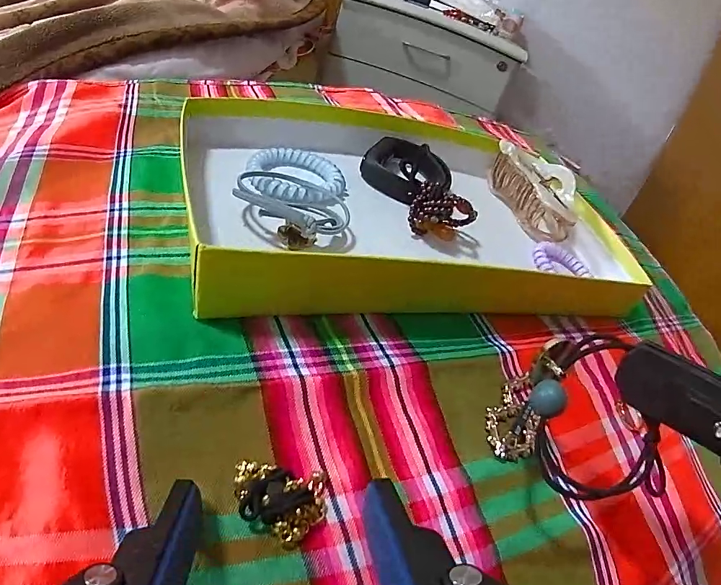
nearer the camera, point (172, 496) or point (544, 159) = point (172, 496)
point (99, 186) distance from lens = 20 cm
farther from camera (point (211, 359) vs point (262, 517)) = point (211, 359)
measured depth of point (117, 379) = 13 cm
sensor-to-point (291, 315) distance = 17 cm
